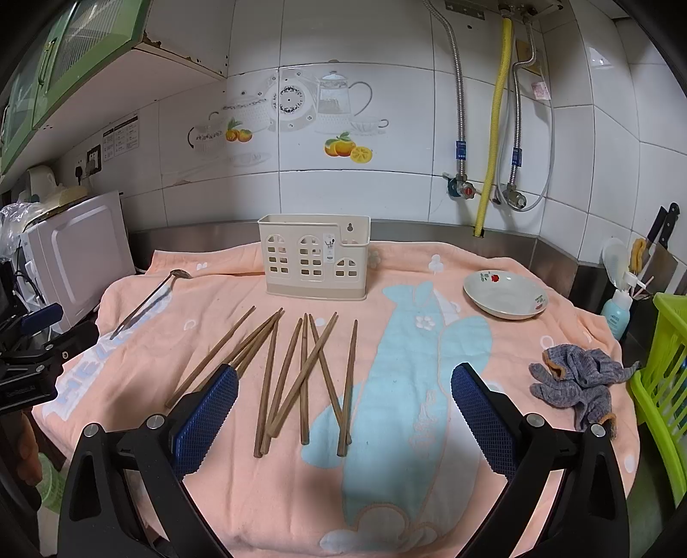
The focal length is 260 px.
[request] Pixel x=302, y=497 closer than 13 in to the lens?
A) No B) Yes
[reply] B
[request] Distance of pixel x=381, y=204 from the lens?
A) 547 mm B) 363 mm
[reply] A
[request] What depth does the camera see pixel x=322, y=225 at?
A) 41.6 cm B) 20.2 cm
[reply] A
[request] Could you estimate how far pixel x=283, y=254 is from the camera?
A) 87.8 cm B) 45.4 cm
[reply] B
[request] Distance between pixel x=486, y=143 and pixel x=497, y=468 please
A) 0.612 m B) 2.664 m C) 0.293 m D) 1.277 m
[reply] A
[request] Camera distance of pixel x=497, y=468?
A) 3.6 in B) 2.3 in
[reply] B
